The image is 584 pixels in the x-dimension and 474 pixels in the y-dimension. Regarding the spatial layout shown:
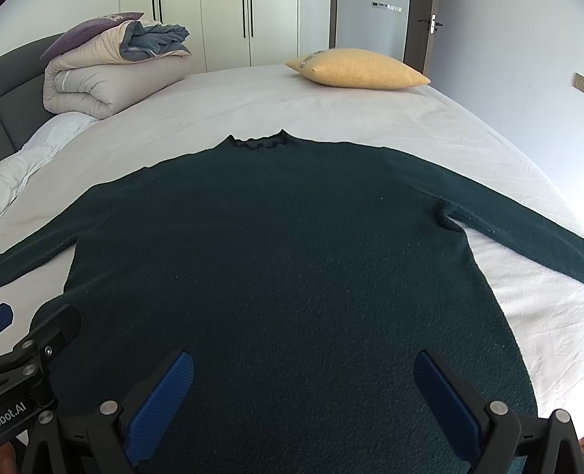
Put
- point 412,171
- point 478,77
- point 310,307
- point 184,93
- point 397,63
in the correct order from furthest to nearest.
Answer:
point 478,77
point 184,93
point 397,63
point 412,171
point 310,307

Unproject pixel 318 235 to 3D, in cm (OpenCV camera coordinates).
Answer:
(2.4, -0.2, 24.3)

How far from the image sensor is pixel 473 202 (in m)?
0.29

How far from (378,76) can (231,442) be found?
0.85 metres

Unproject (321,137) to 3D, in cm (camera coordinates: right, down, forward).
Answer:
(4.5, -16.1, 41.0)

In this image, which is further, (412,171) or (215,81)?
(215,81)

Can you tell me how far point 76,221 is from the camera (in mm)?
284

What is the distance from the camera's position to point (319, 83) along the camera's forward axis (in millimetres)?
723

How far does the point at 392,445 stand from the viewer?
118 mm

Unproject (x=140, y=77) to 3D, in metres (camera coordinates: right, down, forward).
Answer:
(-0.696, -0.763, 0.932)

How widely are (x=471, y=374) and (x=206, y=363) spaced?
193 mm

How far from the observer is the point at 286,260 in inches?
8.79

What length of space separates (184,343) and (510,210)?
0.41m

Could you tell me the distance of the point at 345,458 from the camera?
11.5cm

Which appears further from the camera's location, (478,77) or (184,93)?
(478,77)

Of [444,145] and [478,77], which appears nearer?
[444,145]

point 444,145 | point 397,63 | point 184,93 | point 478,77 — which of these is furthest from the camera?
point 478,77

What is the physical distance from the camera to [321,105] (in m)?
0.55

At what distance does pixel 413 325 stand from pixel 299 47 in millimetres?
2309

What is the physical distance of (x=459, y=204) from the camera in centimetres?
28.1

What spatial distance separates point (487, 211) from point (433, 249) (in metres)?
0.13

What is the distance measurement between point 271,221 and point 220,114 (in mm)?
427

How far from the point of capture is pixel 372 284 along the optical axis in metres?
0.20
